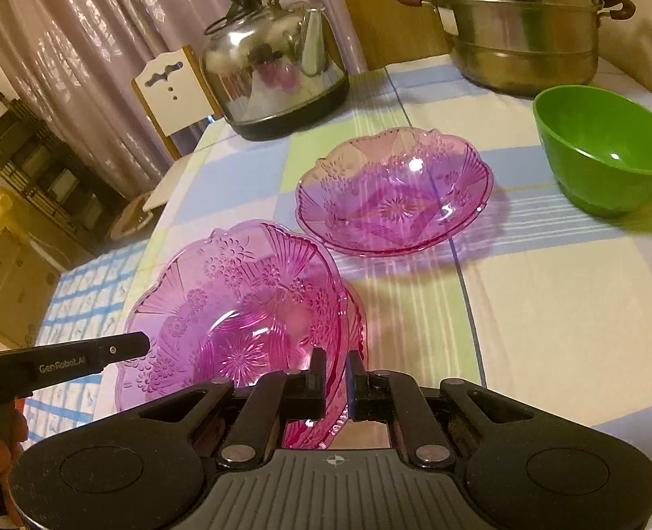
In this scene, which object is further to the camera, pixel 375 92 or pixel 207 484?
pixel 375 92

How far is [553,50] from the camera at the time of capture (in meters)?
0.283

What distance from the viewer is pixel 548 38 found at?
0.273 meters

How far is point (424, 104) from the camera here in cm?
43.2

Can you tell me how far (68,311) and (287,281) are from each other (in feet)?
4.200

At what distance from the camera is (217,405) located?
0.076m

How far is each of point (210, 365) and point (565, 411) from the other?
9.66 inches

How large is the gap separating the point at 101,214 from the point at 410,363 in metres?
2.388

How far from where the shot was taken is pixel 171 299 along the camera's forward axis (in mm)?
227

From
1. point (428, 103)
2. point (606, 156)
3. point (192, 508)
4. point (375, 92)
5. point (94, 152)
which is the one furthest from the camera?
point (94, 152)

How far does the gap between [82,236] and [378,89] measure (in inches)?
78.66

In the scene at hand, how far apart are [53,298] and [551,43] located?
6.015 feet

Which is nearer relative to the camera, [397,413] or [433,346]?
[397,413]

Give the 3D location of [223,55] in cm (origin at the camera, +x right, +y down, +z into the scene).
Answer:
(-15.6, -31.8, 41.2)

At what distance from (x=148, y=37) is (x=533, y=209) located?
66.97 inches

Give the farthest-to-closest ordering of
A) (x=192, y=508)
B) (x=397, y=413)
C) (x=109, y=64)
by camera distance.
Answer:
(x=109, y=64), (x=397, y=413), (x=192, y=508)

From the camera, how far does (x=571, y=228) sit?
23.3 centimetres

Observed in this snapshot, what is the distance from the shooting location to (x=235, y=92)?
0.456m

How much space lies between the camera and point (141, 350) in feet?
0.632

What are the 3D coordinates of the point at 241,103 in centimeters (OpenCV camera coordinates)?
(-13.5, -25.6, 46.8)

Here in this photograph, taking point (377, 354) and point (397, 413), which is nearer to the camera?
point (397, 413)

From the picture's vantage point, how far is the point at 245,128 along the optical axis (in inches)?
19.88

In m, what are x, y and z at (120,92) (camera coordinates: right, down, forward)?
(-1.102, -0.933, 1.349)
